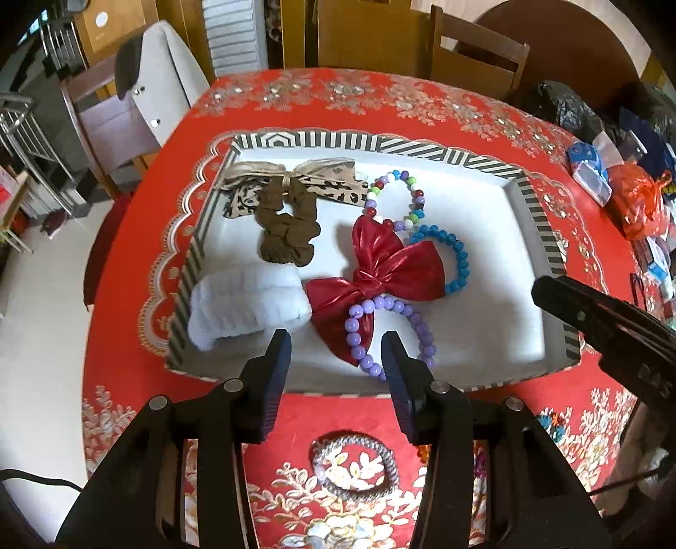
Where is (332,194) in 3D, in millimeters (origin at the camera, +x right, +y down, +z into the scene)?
(-2, -72, 222)

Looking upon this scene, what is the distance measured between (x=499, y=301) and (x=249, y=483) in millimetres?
253

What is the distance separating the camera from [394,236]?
0.195 m

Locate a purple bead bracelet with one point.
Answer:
(423, 330)

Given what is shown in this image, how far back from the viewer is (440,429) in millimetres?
58

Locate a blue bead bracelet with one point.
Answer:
[462,262]

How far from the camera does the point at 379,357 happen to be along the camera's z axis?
17.9 cm

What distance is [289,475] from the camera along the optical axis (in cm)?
14.1

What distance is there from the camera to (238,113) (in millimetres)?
305

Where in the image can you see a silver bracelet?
(355, 469)

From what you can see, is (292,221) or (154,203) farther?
(154,203)

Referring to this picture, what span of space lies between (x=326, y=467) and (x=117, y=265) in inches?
10.56

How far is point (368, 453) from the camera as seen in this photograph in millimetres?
151

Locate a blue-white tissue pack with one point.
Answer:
(592, 173)

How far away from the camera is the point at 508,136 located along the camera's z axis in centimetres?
33.5

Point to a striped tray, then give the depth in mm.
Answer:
(537, 211), 215 mm

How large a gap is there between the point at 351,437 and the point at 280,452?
51mm

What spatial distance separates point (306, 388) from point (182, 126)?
392 mm

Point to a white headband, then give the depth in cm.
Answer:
(245, 304), 15.5 cm

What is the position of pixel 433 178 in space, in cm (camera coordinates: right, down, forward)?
(10.6, -10.6, 25.4)

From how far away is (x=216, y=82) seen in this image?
0.365 meters

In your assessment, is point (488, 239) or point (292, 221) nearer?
point (292, 221)

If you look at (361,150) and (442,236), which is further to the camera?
(361,150)
